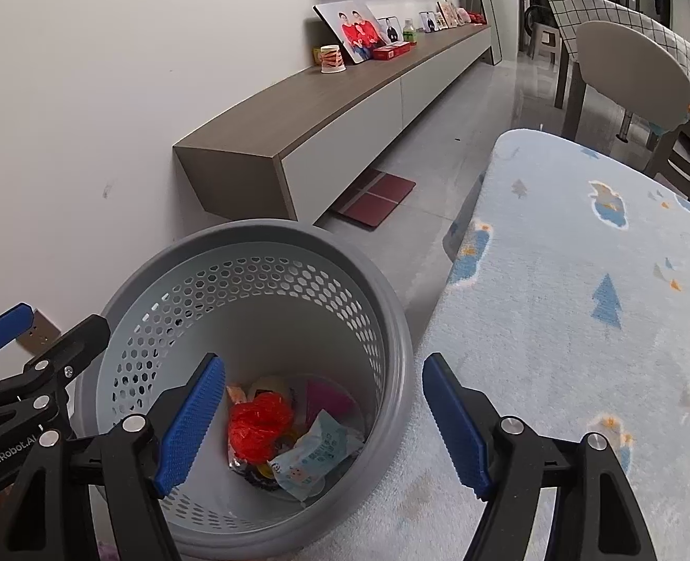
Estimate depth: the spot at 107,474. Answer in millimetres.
It's about 48 millimetres away.
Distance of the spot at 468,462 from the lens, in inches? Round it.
Estimated at 3 inches.
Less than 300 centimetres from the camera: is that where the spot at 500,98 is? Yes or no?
Yes.
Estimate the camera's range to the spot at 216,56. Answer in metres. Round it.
I'd estimate 0.59 metres.
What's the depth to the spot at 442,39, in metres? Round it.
I'd estimate 1.15 metres.
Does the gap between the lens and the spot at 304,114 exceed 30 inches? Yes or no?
No.
